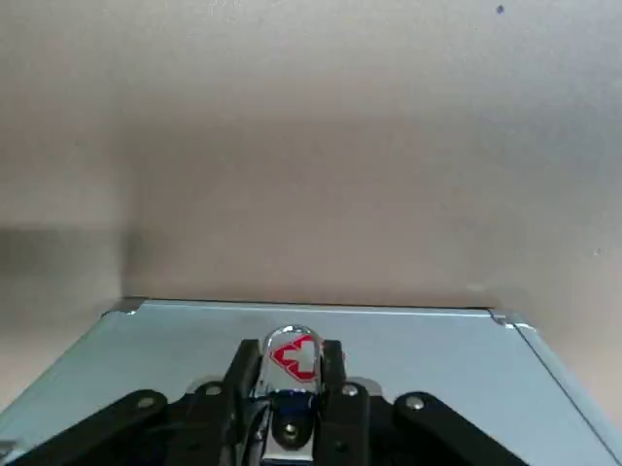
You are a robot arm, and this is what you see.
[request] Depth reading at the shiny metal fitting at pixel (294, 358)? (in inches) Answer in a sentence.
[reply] The distance from the camera to the shiny metal fitting at pixel (294, 358) comes out to 6.6 inches.
